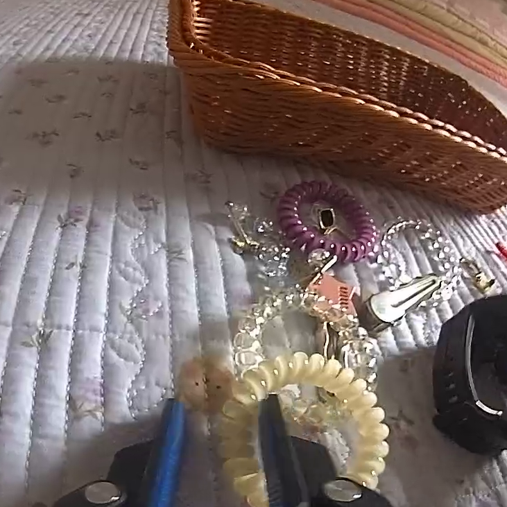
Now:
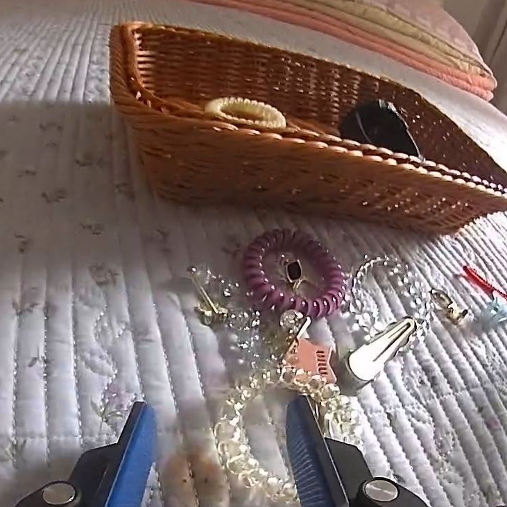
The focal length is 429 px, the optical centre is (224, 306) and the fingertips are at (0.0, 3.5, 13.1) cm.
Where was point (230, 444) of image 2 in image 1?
[247, 353]
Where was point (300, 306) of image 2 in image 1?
[329, 247]
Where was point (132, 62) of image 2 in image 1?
[189, 21]
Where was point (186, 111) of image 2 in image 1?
[234, 60]
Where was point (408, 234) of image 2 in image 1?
[444, 208]
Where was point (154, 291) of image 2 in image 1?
[192, 220]
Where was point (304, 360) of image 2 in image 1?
[327, 291]
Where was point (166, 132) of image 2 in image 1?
[213, 77]
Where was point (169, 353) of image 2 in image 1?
[199, 273]
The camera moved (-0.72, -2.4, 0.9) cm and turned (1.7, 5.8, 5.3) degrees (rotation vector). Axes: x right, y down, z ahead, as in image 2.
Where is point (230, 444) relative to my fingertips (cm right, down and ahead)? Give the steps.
Match in image 1: (247, 353)
Lens distortion: small
Without the rotation = (247, 353) rotated by (-1.7, -5.8, -5.3) degrees = (208, 366)
Parallax in y = 366 - 444 = -78 px
Pixels from centre = 366 - 306 = 60 px
Depth = (focal length × move down - pixels from centre × move ahead) / parallax = (429 × (-2.4) - 60 × 0.9) / (-78) = (-1029.6 - 54) / (-78) = -1083.6 / (-78) = 13.9 cm
Right of the camera ≈ 0.2 cm
Down from the camera ≈ 4.6 cm
Offset = (right, down, depth) - fingertips = (0.2, 4.6, 13.9) - (0.0, 3.5, 13.1) = (0.2, 1.1, 0.8) cm
If I closed now, would that point be between the fingertips? maybe
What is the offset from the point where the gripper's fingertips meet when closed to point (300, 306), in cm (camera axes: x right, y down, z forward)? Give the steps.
Match in image 1: (329, 247)
Lens distortion: small
Without the rotation = (329, 247) rotated by (-1.7, -5.8, -5.3) degrees = (279, 254)
Parallax in y = 254 - 306 = -52 px
Pixels from centre = 254 - 306 = -52 px
Depth = (focal length × move down - pixels from centre × move ahead) / parallax = (429 × (-2.4) - (-52) × 0.9) / (-52) = (-1029.6 - (-46.8)) / (-52) = -982.8 / (-52) = 18.9 cm
Right of the camera = (x - centre x) × depth / focal length = (300 - 224) × 18.9 / 429 = 3.3 cm
Down from the camera = (y - centre y) × depth / focal length = (306 - 306) × 18.9 / 429 = 0.0 cm
Offset = (right, down, depth) - fingertips = (3.3, 0.0, 18.9) - (0.0, 3.5, 13.1) = (3.3, -3.5, 5.8) cm
If I closed now, would that point be between the fingertips? no
